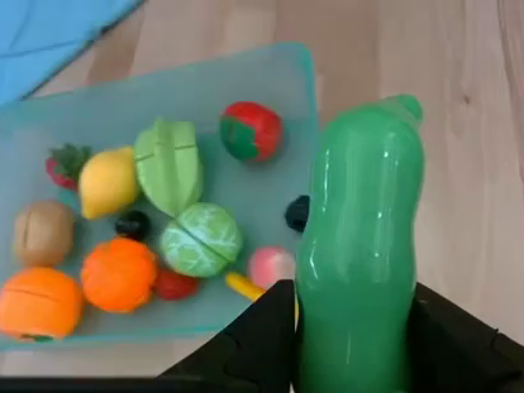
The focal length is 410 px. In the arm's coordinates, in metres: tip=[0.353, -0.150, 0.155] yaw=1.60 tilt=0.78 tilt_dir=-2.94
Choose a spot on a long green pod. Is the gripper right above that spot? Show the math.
Long green pod: pixel (360, 253)
Going straight down, the gripper lands at: (337, 303)
Gap right in the picture ≈ 0.007 m
Gap up in the picture ≈ 0.003 m
Picture right, in the arm's axes = (cos(yaw), sin(yaw)) = (cos(1.60), sin(1.60)) = (-0.029, 1.000)
Picture up, in the arm's axes = (-sin(yaw), cos(yaw)) = (-1.000, -0.029)
Move = gap right × picture right + gap up × picture up = 0.007 × (-0.029, 1.000) + 0.003 × (-1.000, -0.029) = (-0.003, 0.007) m
Target = tip + move = (0.353, -0.150) + (-0.003, 0.007) = (0.350, -0.143) m
Length of the move = √((-0.003)² + 0.007²) = 0.008 m
Lined up (within 0.02 m)? 0.008 < 0.02, so yes
